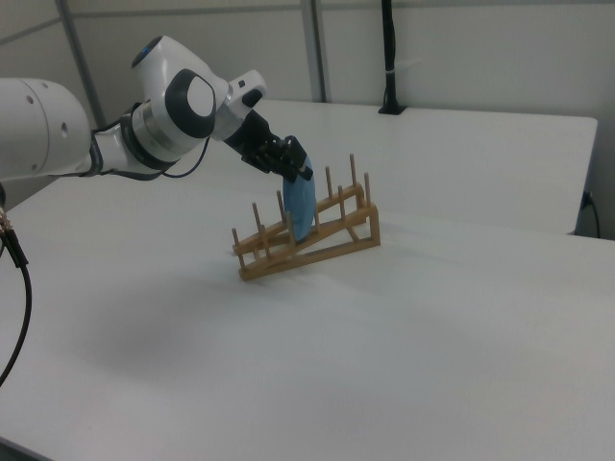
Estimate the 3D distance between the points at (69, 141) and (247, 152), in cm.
37.8
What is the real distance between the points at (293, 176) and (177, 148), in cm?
29.8
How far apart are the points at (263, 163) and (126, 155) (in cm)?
26.7
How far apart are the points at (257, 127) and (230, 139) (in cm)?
5.0
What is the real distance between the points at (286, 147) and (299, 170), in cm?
7.8
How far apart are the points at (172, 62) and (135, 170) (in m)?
0.170
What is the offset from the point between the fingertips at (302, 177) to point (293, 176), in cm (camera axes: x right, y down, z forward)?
-1.6, -0.3, 1.3
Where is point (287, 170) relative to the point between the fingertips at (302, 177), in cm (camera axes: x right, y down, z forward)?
-2.7, -1.3, 0.4
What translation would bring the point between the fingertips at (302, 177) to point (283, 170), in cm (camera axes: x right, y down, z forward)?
-3.4, -1.2, -0.3
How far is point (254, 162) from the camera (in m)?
1.078
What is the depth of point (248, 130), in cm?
96.7
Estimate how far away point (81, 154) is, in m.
0.685
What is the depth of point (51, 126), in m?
0.630
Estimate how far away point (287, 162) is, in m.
1.030
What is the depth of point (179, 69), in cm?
86.7
